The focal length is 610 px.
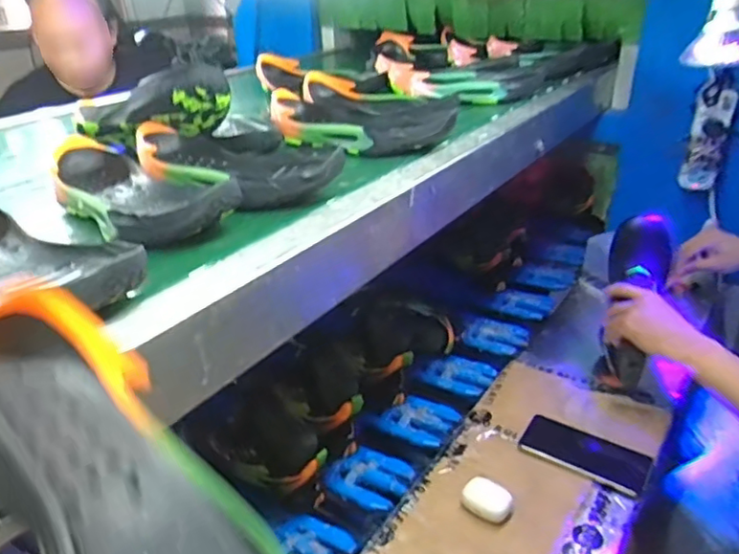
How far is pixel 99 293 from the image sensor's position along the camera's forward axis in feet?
1.249

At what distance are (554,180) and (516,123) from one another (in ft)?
1.994

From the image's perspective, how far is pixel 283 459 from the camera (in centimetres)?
75.4

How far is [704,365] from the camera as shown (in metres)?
0.757

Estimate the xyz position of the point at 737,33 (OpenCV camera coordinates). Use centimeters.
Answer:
(46.1, -30.4, 78.8)

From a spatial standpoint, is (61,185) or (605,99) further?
(605,99)

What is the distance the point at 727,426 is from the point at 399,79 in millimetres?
762

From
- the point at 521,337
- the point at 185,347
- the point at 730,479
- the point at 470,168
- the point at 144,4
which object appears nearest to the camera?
the point at 185,347

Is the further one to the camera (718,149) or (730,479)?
(718,149)

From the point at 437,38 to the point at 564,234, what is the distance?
0.559 metres

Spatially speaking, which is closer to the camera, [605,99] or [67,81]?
[605,99]

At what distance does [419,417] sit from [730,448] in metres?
0.479

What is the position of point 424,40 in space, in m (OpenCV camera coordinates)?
(0.130, -0.561, 1.482)

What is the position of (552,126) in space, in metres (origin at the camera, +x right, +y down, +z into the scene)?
(0.300, -0.245, 1.020)

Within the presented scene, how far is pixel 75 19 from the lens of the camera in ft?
4.473

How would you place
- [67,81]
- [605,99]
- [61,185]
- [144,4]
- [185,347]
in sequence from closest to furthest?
[185,347] → [61,185] → [605,99] → [67,81] → [144,4]

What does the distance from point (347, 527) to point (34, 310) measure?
1.898 feet

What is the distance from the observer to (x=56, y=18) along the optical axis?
4.460 feet

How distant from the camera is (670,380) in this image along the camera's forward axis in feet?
3.008

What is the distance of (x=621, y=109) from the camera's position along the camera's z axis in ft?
4.230

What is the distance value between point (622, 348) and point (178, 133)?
2.158ft

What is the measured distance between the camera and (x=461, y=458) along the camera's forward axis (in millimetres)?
799

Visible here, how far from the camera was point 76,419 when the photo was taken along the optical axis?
10.85 inches
